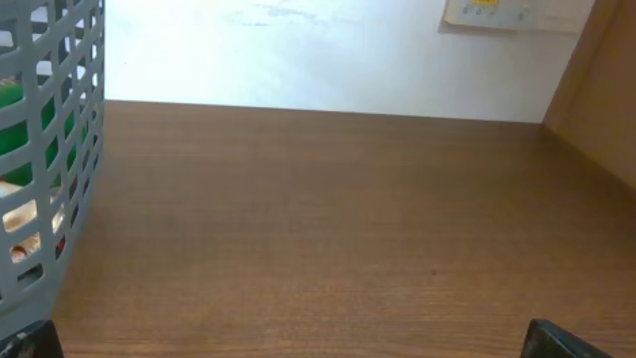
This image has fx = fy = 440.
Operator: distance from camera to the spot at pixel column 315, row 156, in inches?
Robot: 20.6 in
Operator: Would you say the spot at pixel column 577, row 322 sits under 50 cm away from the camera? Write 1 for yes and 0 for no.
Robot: 1
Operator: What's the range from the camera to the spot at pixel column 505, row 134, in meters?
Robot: 0.673 m
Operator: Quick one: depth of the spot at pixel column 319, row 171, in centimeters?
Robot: 49.7 cm
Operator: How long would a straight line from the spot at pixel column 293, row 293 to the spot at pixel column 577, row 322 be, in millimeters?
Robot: 228 mm
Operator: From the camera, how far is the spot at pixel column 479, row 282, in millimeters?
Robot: 380 mm
